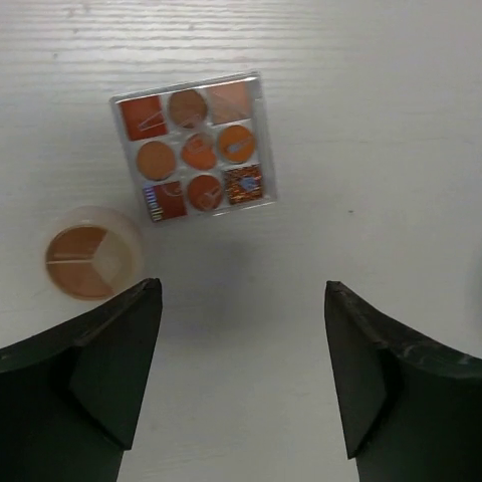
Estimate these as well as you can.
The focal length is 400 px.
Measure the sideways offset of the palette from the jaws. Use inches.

left: 1.1 inches

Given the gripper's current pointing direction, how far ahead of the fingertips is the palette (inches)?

around 3.1 inches

